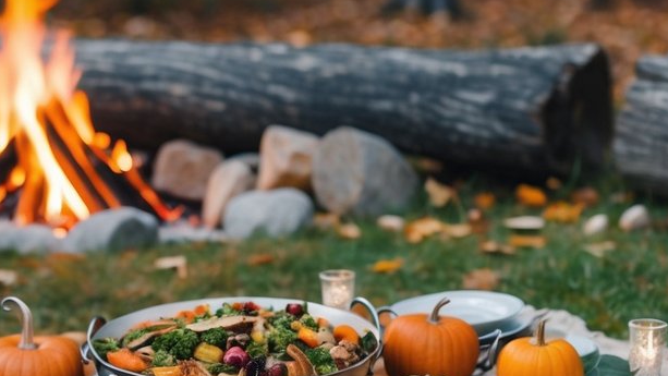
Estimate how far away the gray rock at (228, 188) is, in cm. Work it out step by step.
Edges: (256, 155), (201, 218)
Real size: about 44.4 cm
Size in pixels = sqrt((256 - 201)^2 + (218 - 155)^2) = 84 px
Focal length: about 1180 px
Depth = focal length * real size / size in pixels = 1180 * 44.4 / 84 = 623.7 cm
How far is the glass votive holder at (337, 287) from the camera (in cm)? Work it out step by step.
Edges: (342, 268), (342, 310)
Real size: about 14.3 cm
Size in pixels = 310 - 268 = 42 px
Depth = focal length * real size / size in pixels = 1180 * 14.3 / 42 = 401.8 cm
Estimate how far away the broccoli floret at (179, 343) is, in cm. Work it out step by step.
Edges: (159, 336), (192, 356)
Real size: about 11.0 cm
Size in pixels = sqrt((192 - 159)^2 + (356 - 336)^2) = 39 px
Depth = focal length * real size / size in pixels = 1180 * 11.0 / 39 = 332.8 cm
